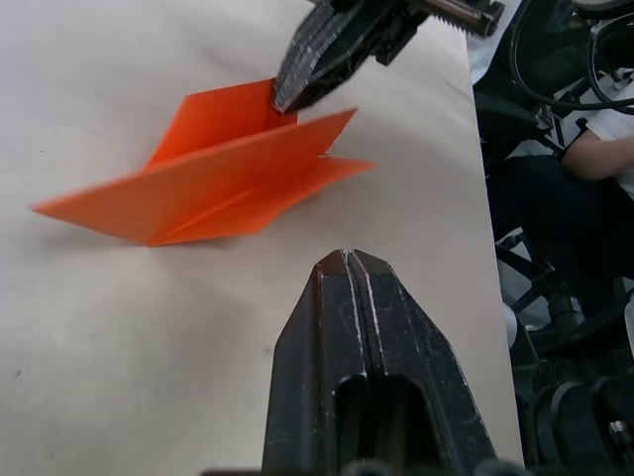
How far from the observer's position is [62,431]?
0.102 metres

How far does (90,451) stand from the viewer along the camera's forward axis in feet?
0.334

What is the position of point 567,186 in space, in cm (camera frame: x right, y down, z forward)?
(59.6, -11.9, 92.1)

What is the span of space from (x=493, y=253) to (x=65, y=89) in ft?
0.762

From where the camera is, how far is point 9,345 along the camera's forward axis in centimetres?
10.7

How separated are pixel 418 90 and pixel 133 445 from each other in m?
0.309

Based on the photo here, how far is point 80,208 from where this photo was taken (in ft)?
0.378

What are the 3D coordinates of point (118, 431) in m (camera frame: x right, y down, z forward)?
(-0.055, 0.054, 0.107)

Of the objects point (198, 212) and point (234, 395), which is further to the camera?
point (198, 212)

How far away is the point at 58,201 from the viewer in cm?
11.1

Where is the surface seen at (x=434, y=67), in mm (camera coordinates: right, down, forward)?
(110, -159, 366)

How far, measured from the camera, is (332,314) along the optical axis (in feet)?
0.221

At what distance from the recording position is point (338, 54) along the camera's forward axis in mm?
166

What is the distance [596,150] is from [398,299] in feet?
3.563

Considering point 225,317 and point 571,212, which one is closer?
point 225,317

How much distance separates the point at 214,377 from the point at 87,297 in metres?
0.048

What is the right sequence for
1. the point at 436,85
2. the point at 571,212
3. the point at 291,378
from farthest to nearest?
the point at 571,212, the point at 436,85, the point at 291,378

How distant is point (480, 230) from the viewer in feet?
0.769

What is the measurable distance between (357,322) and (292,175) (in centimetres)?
13.1

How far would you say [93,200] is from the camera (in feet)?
0.377

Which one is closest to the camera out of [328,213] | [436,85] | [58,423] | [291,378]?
[291,378]

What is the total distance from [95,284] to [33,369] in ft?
0.097

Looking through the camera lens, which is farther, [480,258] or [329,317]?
[480,258]
